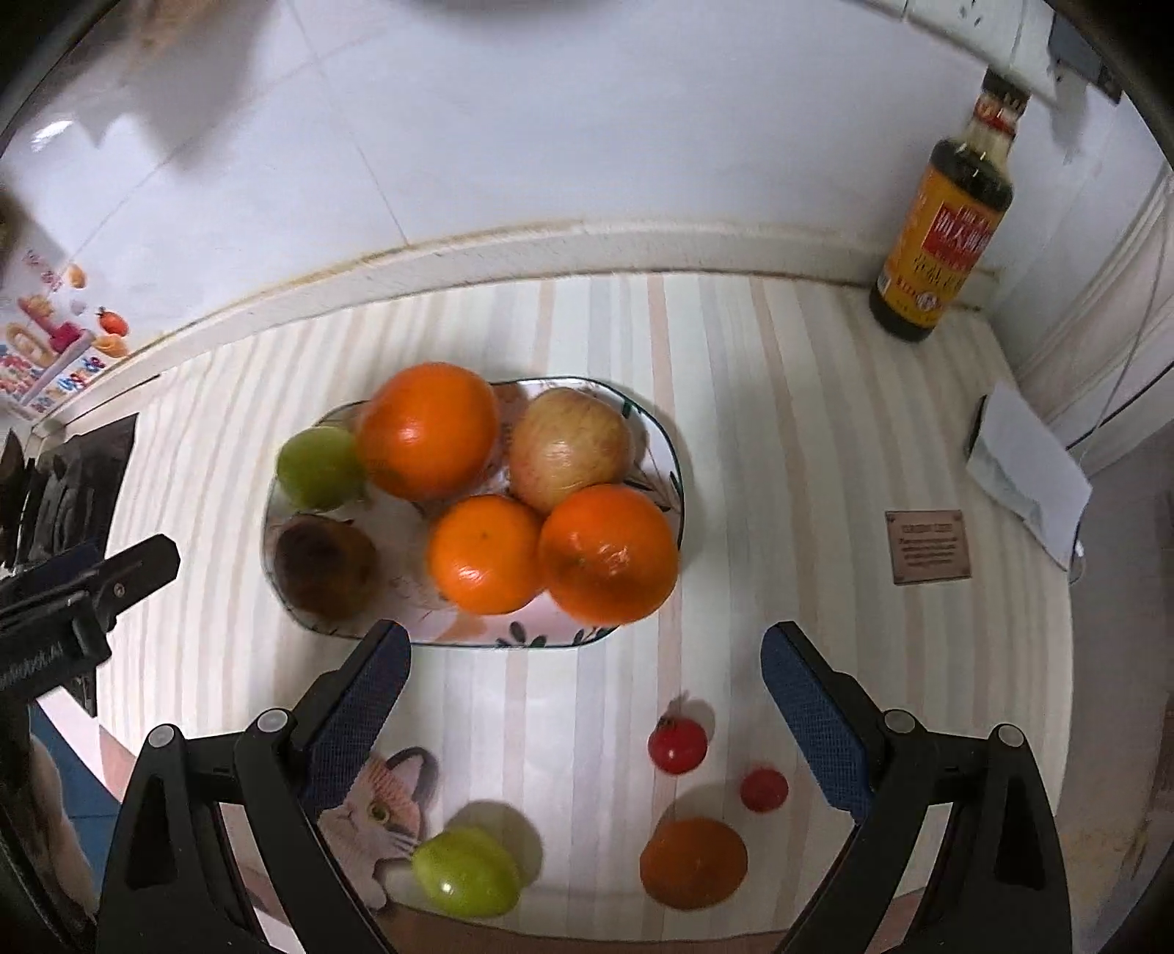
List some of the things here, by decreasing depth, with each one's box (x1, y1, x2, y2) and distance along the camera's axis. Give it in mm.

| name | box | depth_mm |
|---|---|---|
| oval patterned plate | [263, 377, 685, 648] | 273 |
| green lime | [276, 426, 365, 511] | 244 |
| orange fruit | [357, 363, 499, 501] | 216 |
| orange fruit | [427, 495, 542, 615] | 210 |
| dark brown round fruit | [274, 514, 379, 621] | 209 |
| red cherry tomato | [648, 716, 707, 776] | 200 |
| red cherry tomato | [740, 768, 789, 813] | 192 |
| orange fruit | [539, 484, 679, 626] | 185 |
| orange fruit | [640, 818, 748, 911] | 156 |

